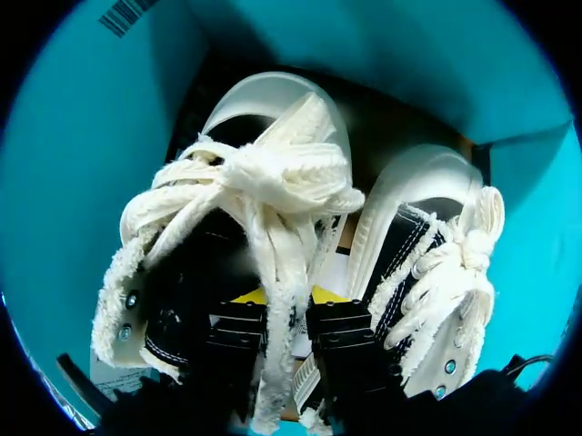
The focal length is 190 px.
> Quick one: depth of the spot at pixel (x=431, y=150)? Answer in inches. Reply in plain English.
In camera coordinates, the spot at pixel (x=431, y=150) has a depth of 3.8 inches.
> In terms of depth, which comes first from the camera: the spot at pixel (x=373, y=326) or the spot at pixel (x=366, y=81)? Reply in plain English.
Of the spot at pixel (x=366, y=81) and the spot at pixel (x=373, y=326), the one nearer the lens is the spot at pixel (x=373, y=326).
> Could you tell me how far apart the spot at pixel (x=366, y=81) and the spot at pixel (x=155, y=237) really are? Answer in inches. Reply in plain English.
In the real scene, the spot at pixel (x=366, y=81) and the spot at pixel (x=155, y=237) are separated by 6.7 inches, point to point.
